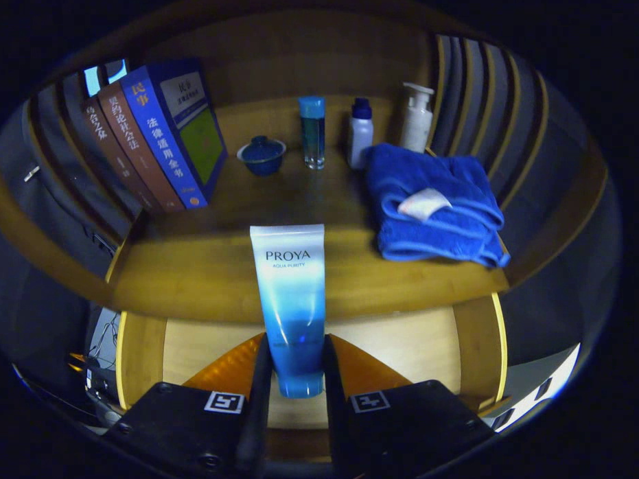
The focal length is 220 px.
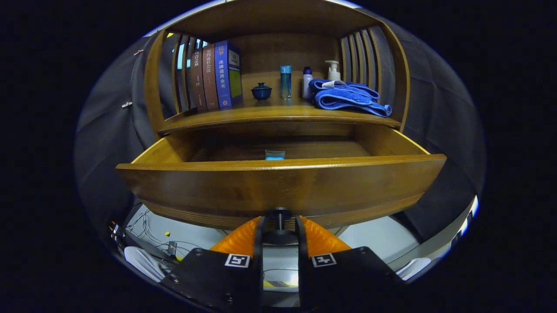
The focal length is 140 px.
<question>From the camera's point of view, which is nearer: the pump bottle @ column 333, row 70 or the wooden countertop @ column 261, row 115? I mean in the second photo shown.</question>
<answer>the wooden countertop</answer>
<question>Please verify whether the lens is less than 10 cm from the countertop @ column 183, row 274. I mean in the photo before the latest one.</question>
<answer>no</answer>
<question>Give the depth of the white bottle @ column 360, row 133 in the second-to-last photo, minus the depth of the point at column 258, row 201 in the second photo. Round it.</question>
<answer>15 cm</answer>
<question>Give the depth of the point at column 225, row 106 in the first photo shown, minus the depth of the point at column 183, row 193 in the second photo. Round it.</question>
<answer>17 cm</answer>
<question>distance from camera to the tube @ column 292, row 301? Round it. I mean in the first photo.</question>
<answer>11 cm</answer>
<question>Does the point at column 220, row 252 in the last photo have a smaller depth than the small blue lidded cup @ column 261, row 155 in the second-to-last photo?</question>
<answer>yes</answer>
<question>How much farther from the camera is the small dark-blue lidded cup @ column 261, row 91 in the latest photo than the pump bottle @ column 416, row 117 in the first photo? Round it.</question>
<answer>11 cm</answer>
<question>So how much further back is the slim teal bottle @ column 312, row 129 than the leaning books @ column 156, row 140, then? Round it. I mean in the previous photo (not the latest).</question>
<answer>10 cm</answer>
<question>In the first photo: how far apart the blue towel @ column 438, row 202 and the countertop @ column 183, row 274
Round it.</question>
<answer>30 cm</answer>
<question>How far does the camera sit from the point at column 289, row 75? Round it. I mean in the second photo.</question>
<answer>38 cm</answer>
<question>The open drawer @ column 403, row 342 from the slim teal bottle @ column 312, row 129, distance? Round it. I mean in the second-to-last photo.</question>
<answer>38 cm</answer>
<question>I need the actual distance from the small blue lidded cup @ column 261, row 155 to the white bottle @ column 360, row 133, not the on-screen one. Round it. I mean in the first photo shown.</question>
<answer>15 cm</answer>
